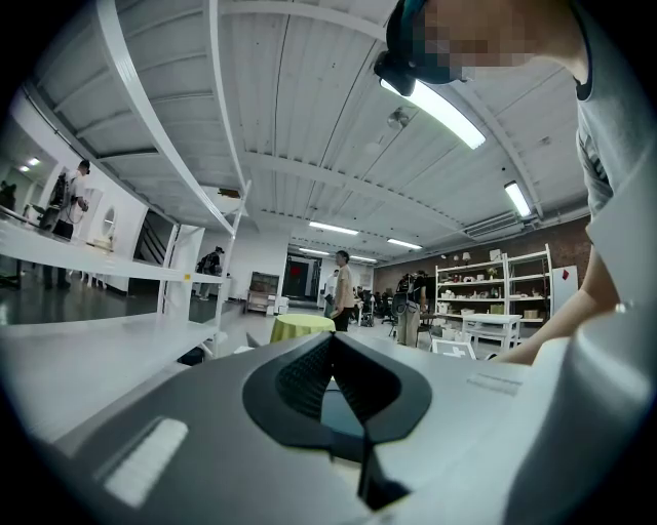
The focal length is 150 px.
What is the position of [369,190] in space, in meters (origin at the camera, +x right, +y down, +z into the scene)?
(0.670, -1.157, 2.419)

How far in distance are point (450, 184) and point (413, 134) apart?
1197 mm

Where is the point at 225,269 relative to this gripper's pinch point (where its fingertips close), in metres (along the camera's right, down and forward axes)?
(-0.884, 0.032, 1.055)

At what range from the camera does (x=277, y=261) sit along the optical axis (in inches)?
181.98

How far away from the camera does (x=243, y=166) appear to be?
81.38 inches

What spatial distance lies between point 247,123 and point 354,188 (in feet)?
5.828

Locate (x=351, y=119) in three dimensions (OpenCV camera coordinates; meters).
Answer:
(0.252, -1.563, 1.368)

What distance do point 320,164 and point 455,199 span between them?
2.538m

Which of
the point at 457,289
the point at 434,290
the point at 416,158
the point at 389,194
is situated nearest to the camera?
the point at 416,158

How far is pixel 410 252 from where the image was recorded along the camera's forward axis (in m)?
4.663

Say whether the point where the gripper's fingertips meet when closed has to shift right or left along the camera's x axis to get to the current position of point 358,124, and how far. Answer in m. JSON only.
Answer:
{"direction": "right", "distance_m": 0.333}

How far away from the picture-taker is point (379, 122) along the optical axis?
1354 mm

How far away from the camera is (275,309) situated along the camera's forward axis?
14.685ft

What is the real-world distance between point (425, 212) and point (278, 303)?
180.80 inches

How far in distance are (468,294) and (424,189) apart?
10.007 ft

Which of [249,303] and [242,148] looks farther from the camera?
[249,303]

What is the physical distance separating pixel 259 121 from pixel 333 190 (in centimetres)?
163.5

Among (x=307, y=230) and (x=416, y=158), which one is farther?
(x=307, y=230)

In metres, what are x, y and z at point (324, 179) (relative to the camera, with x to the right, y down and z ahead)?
(-0.062, -1.216, 2.215)

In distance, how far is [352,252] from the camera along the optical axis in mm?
4902

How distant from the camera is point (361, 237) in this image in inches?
179.99

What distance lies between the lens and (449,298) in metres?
3.506

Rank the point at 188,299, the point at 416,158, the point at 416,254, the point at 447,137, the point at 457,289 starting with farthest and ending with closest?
the point at 416,254 → the point at 457,289 → the point at 416,158 → the point at 447,137 → the point at 188,299

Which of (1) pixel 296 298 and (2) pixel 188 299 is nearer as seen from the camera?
(2) pixel 188 299

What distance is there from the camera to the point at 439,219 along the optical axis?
289.6 centimetres

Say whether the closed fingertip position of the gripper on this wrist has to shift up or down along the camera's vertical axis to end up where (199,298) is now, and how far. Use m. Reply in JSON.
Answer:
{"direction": "down", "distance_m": 0.990}

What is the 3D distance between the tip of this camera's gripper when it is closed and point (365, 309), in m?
4.805
